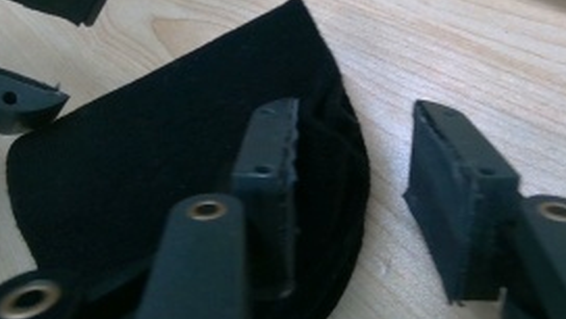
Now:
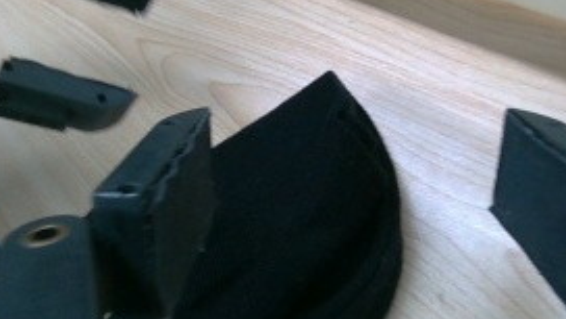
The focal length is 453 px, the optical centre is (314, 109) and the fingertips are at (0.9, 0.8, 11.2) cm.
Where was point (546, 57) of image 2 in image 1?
out of view
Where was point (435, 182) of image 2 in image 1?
[393, 126]
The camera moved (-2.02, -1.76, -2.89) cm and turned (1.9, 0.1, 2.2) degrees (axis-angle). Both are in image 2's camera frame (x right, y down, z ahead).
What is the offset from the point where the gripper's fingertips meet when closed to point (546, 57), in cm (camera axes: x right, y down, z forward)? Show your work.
Match in image 1: out of view, so can't triangulate
Depth ≈ 17.0 cm
Right of the camera = (x - centre x) × depth / focal length = (546 - 314) × 17.0 / 453 = 8.7 cm
Down from the camera = (y - centre y) × depth / focal length = (57 - 109) × 17.0 / 453 = -2.0 cm
From the fingertips = (right, down, depth) - fingertips = (8.7, -2.0, 17.0) - (0.9, 0.8, 11.2) = (7.8, -2.8, 5.8) cm
Would the fingertips close on that exact spot? no
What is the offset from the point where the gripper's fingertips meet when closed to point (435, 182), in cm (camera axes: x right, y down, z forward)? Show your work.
Match in image 1: (393, 126)
Lens distortion: small
Corrected for the turn = (393, 126) rotated by (-1.9, -0.1, -2.2) degrees = (393, 138)
Parallax in y = 138 - 182 = -44 px
Pixels from centre = 138 - 109 = 29 px
Depth = (focal length × move down - pixels from centre × move ahead) / parallax = (453 × (-1.76) - 29 × (-2.89)) / (-44) = (-797.28 - (-83.81)) / (-44) = -713.47 / (-44) = 16.2 cm
Right of the camera = (x - centre x) × depth / focal length = (435 - 314) × 16.2 / 453 = 4.3 cm
Down from the camera = (y - centre y) × depth / focal length = (182 - 109) × 16.2 / 453 = 2.6 cm
From the fingertips = (right, down, depth) - fingertips = (4.3, 2.6, 16.2) - (0.9, 0.8, 11.2) = (3.4, 1.8, 5.0) cm
Would the fingertips close on that exact spot? no
